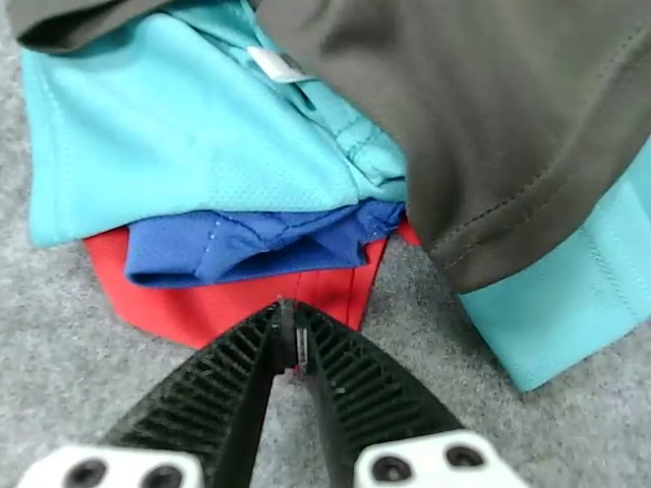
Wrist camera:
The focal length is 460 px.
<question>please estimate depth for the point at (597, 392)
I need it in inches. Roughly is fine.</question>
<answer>That's 6 in.</answer>
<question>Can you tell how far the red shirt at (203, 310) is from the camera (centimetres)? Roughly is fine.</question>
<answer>Somewhere near 15 cm.</answer>
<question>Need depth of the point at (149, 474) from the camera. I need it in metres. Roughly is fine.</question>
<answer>Around 0.07 m.</answer>
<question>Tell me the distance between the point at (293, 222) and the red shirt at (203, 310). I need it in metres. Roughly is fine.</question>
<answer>0.04 m</answer>
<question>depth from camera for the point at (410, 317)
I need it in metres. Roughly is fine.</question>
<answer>That's 0.16 m.</answer>
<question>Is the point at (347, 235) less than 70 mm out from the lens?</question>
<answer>No</answer>
